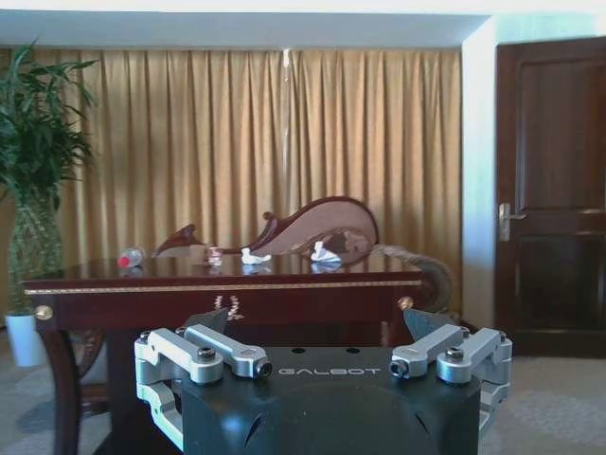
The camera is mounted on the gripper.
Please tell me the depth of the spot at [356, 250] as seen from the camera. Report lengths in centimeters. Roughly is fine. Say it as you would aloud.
two hundred forty-four centimetres

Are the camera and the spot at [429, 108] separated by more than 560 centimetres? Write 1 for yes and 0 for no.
0

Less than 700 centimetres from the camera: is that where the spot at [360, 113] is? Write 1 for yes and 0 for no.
1

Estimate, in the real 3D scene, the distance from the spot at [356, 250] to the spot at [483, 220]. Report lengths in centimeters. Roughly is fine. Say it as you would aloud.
ninety-seven centimetres

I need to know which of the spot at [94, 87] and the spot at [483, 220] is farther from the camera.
the spot at [94, 87]

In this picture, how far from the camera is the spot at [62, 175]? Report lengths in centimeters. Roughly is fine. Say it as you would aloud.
two hundred fifty-four centimetres

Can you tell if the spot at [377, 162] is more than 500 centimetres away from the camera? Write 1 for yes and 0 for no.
0

